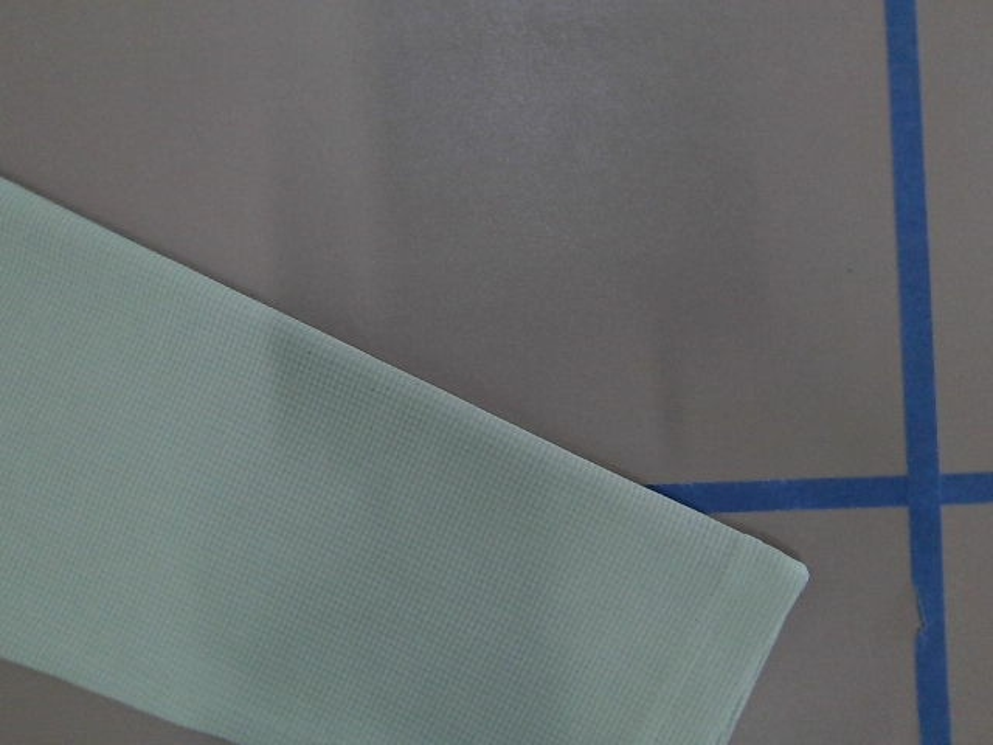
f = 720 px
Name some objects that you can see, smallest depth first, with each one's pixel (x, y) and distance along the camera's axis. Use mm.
1. blue tape: [882, 491]; 231 mm
2. blue tape: [908, 162]; 232 mm
3. light green cloth: [222, 514]; 241 mm

